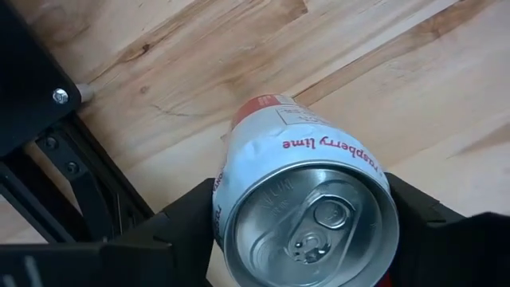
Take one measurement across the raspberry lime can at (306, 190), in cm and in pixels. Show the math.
Physical size: about 5.4 cm
Edges: (213, 190), (390, 190)
Apparent size = 390 - 213 = 177 px
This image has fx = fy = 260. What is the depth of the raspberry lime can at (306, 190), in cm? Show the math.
Distance = focal length * physical size / apparent size = 260 * 5.4 / 177 = 7.9 cm
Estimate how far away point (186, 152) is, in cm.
20.3
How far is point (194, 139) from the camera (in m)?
0.20
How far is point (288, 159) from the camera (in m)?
0.07
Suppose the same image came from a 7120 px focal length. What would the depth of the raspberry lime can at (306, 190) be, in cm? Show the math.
Distance = focal length * physical size / apparent size = 7120 * 5.4 / 177 = 217.2 cm
